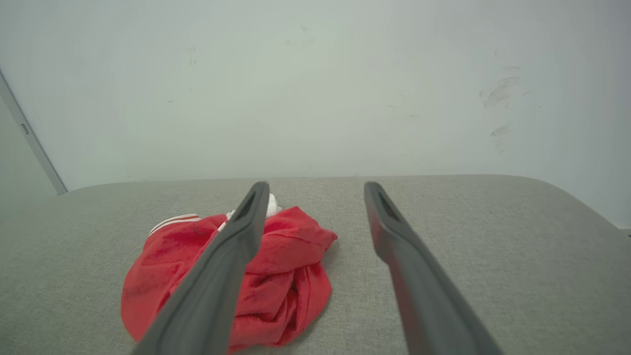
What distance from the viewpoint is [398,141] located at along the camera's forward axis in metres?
0.626

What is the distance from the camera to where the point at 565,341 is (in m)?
0.174

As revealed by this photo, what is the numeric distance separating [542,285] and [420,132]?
445mm

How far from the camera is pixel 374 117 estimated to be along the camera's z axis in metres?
0.607

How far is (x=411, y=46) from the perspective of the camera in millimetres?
527

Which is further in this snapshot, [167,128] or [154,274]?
[167,128]

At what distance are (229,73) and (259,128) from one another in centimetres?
15.6

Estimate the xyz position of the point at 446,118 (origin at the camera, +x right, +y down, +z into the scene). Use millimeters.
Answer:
(325, -138, 581)

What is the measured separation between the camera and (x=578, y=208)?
1.066 feet

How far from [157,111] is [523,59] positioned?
94.0cm

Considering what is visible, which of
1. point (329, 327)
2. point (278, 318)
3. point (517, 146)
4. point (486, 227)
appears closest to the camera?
point (278, 318)

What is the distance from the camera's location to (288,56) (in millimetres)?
576

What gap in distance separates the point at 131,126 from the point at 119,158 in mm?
145

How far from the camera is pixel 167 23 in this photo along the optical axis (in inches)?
22.98

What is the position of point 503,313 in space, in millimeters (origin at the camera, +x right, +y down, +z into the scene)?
(167, 123, 202)

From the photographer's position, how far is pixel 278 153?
2.267 ft

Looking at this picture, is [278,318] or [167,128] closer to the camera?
[278,318]

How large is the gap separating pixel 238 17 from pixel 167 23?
0.628ft

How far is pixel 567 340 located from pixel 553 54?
58.9cm

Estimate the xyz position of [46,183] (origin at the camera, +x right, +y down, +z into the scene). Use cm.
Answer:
(-100.0, 3.2, 84.4)

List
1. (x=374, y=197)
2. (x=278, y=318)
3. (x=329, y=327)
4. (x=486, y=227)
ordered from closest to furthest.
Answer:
(x=374, y=197)
(x=278, y=318)
(x=329, y=327)
(x=486, y=227)

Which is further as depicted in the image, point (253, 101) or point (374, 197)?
point (253, 101)

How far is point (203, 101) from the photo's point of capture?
658 millimetres
